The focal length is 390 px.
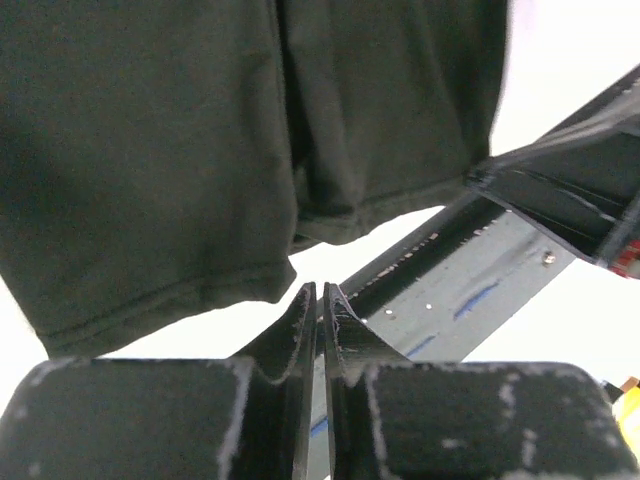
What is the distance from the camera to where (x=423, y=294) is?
26.6 cm

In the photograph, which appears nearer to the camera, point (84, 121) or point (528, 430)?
point (528, 430)

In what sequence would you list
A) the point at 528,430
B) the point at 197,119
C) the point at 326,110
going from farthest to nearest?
1. the point at 326,110
2. the point at 197,119
3. the point at 528,430

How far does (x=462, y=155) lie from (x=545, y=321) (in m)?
0.271

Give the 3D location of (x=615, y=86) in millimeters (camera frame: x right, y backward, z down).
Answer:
(225, -290, -116)

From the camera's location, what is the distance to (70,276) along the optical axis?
0.464ft

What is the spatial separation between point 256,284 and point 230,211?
36 mm

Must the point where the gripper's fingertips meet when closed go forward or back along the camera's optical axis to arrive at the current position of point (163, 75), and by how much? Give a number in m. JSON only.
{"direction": "back", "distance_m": 0.023}

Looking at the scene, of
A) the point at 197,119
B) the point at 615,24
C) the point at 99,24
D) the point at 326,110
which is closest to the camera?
the point at 99,24

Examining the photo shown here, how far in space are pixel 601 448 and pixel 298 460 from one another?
55 millimetres

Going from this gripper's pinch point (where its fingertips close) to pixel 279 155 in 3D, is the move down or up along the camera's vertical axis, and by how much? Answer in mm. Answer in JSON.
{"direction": "up", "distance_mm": 52}

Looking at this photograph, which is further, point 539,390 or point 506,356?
point 506,356

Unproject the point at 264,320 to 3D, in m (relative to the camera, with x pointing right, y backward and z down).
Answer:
(-0.030, -0.209, 0.044)

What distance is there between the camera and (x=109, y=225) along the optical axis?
0.464 feet

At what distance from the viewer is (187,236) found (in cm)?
15.7

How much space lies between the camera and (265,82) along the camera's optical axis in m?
0.145

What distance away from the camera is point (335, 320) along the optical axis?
10.2 cm

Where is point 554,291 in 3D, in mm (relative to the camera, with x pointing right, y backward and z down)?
(230, -374, 51)

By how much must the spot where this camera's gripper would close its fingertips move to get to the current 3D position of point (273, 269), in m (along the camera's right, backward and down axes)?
(-0.019, -0.026, -0.004)

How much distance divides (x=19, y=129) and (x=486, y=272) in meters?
0.286

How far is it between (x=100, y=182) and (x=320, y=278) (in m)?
0.121

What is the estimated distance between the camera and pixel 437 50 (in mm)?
185

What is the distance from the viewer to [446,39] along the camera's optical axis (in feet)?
0.608

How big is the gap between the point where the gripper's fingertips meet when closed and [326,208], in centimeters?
4.3

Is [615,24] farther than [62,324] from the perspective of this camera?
Yes

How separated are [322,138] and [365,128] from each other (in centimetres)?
2.4

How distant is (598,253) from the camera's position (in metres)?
0.185
